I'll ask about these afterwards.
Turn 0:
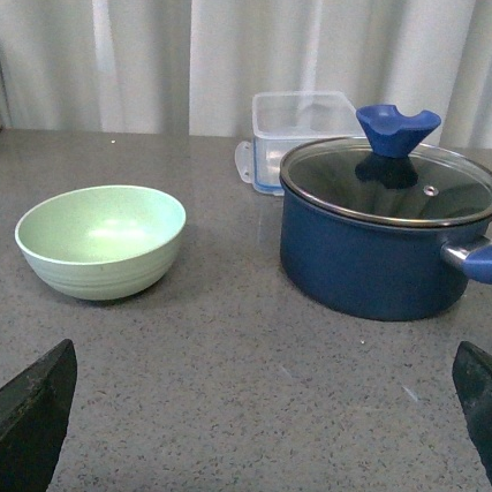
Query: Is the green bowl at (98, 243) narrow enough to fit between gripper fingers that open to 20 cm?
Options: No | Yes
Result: Yes
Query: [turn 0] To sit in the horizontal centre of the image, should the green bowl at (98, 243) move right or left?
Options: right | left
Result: right
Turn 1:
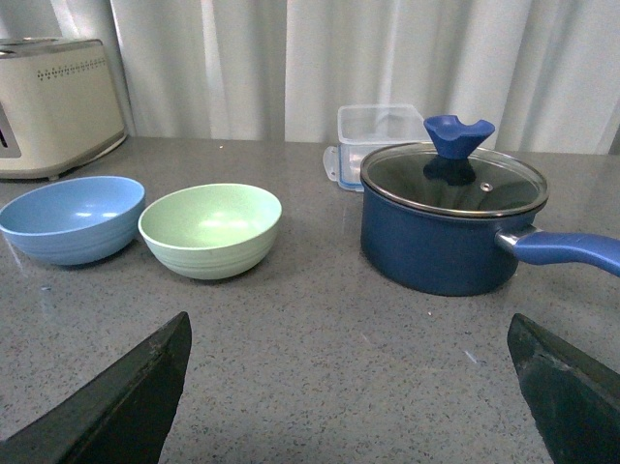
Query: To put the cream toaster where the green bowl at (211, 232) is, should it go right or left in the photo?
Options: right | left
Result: right
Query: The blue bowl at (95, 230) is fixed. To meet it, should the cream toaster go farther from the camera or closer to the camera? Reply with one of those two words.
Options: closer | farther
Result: closer
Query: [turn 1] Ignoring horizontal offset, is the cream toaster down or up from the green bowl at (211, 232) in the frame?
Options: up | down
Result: up
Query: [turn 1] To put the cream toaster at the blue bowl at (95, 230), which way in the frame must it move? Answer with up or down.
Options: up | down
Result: down
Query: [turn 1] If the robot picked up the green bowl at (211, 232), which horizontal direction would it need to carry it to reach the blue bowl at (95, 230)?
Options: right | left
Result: left
